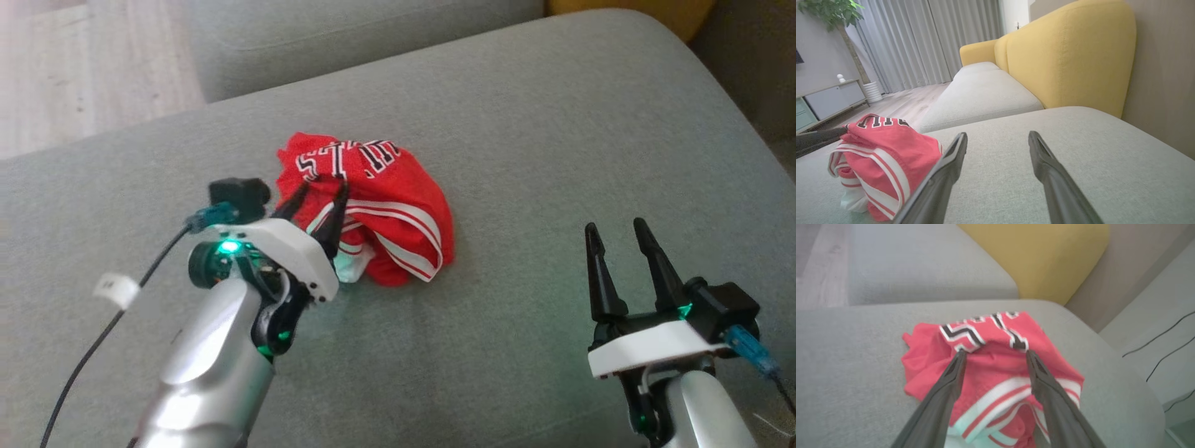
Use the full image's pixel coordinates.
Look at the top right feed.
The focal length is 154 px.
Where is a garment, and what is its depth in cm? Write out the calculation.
Location: (886, 149)
Endpoints: (850, 210), (904, 120)
Size in pixels = √((904 − 850)² + (210 − 120)²) = 105 px
True size ≈ 15.0 cm
Distance from the camera = focal length × true size ÷ size in pixels = 154 × 15.0 ÷ 105 = 22.0 cm
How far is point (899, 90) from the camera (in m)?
3.600
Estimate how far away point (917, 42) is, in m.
3.230
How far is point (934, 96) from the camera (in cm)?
249.5
